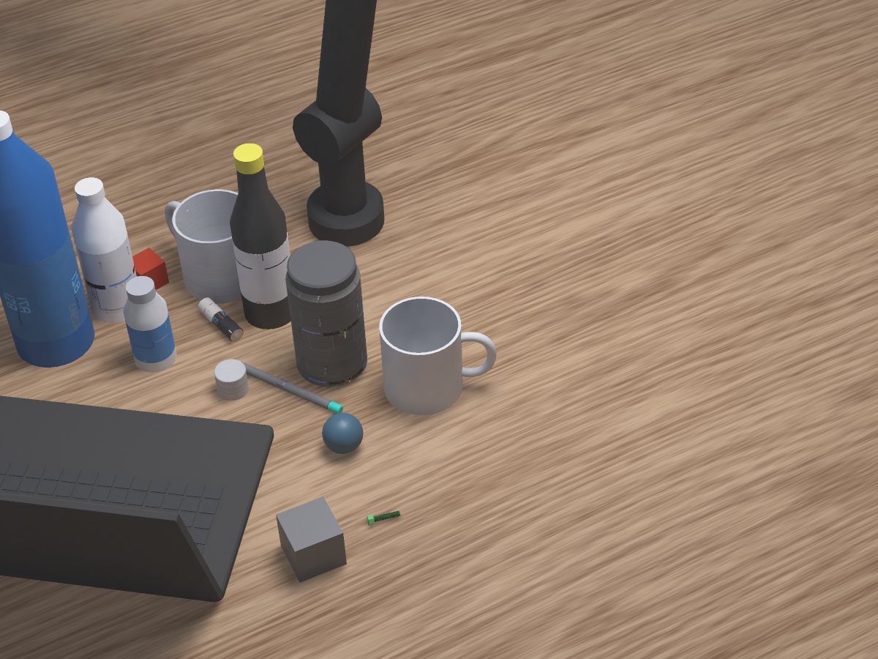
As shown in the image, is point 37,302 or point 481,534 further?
point 37,302

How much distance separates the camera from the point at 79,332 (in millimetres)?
1800

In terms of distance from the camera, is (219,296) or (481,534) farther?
(219,296)

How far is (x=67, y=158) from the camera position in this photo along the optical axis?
81.30 inches

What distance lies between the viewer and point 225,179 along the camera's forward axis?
6.651 ft

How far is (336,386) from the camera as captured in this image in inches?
69.69

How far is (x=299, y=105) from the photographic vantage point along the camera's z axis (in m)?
2.13

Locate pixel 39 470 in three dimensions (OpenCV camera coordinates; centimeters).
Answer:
(-41.3, 14.5, 169.0)

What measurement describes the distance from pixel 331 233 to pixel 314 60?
375 millimetres

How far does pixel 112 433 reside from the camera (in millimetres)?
1724

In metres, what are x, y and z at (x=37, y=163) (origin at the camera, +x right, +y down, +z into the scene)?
(-0.406, -0.168, 1.658)

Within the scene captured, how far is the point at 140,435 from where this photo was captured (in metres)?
1.72

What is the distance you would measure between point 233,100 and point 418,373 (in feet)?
2.00

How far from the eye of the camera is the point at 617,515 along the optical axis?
1.64m

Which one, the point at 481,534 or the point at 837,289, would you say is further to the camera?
the point at 837,289

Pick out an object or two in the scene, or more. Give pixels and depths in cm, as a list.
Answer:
- cylinder (231, 379): 174.8 cm
- jar (326, 313): 169.1 cm

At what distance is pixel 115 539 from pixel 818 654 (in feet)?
2.15

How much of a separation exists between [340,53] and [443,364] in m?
0.35
